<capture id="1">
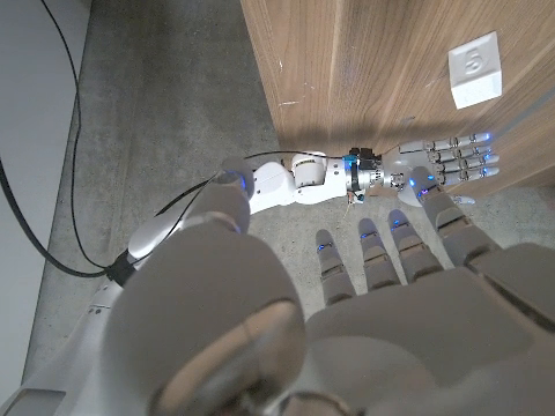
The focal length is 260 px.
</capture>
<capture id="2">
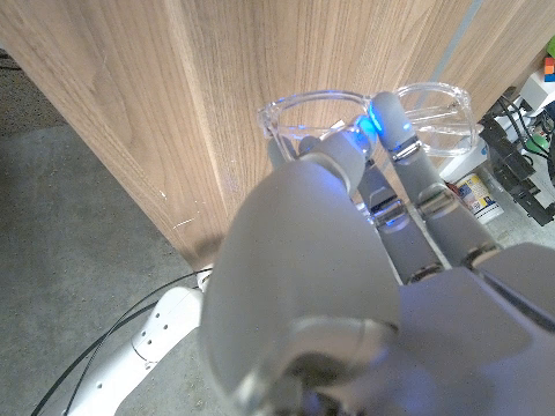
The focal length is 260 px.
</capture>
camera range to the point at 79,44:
22 centimeters
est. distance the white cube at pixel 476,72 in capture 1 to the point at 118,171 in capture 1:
118 centimeters
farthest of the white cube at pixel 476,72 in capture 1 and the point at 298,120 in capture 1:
The point at 298,120 in capture 1
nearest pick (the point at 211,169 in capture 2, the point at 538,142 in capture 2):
The point at 211,169 in capture 2
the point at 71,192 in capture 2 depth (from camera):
110 centimeters
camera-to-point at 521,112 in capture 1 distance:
41 centimeters
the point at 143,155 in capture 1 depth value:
111 centimeters
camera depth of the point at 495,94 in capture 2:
49 centimeters
